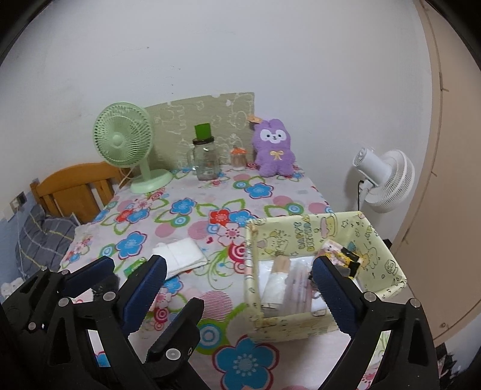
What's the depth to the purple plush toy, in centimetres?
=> 58.3cm
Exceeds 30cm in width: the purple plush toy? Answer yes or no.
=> no
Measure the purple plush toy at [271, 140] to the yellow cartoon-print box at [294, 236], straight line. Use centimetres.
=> 40.9cm
